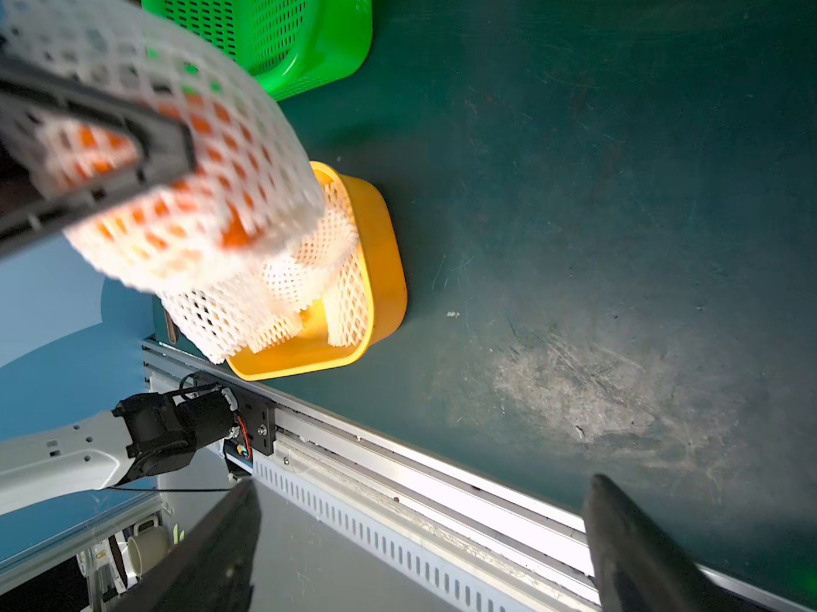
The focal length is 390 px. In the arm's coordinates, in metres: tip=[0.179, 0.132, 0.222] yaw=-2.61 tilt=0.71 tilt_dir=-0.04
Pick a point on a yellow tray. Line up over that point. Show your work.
Yellow tray: pixel (375, 225)
Spot straight below the gripper: (603, 335)
Gap right in the image ≈ -0.178 m
Gap up in the image ≈ 0.071 m
Image right, in the arm's axes = (cos(yaw), sin(yaw)) = (cos(-2.61), sin(-2.61)) = (-0.862, -0.507)
Image up, in the arm's axes = (-sin(yaw), cos(yaw)) = (0.507, -0.862)
Move = gap right × image right + gap up × image up = -0.178 × (-0.862, -0.507) + 0.071 × (0.507, -0.862) = (0.189, 0.029) m
New position = tip + move = (0.179, 0.132) + (0.189, 0.029) = (0.368, 0.161) m
Distance to move = √(0.189² + 0.029²) = 0.191 m
Lined up before the move (within 0.02 m)? 0.191 ≥ 0.02, so no
